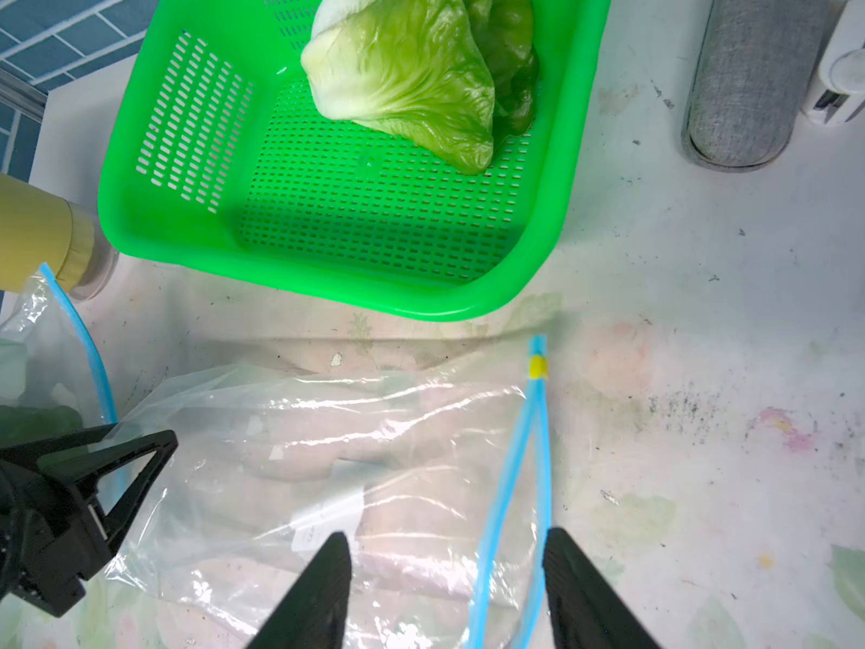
wrist image vertical delta from the tool axis to the grey roll near (745,84) - Up: 0.116 m
the grey roll near (745,84) side relative to gripper (left/right) - Right
side offset from the fingertips to the white clip near (863,55) - Right: 0.235 m
